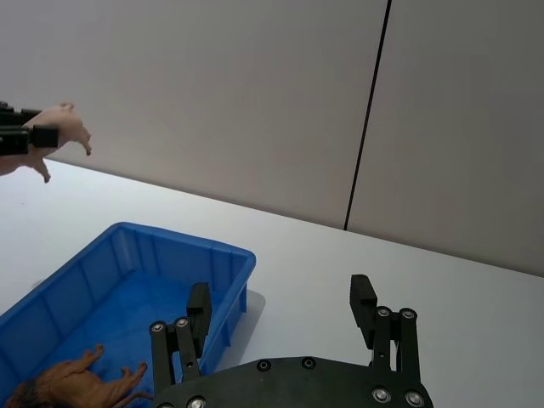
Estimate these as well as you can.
The brown animal doll located at column 81, row 385 appears at a camera distance of 271 mm.
The z-distance from the camera to the small pink doll located at column 71, row 125 is 324 mm.
Pixel column 471, row 88 lies at roughly 380 mm from the camera.
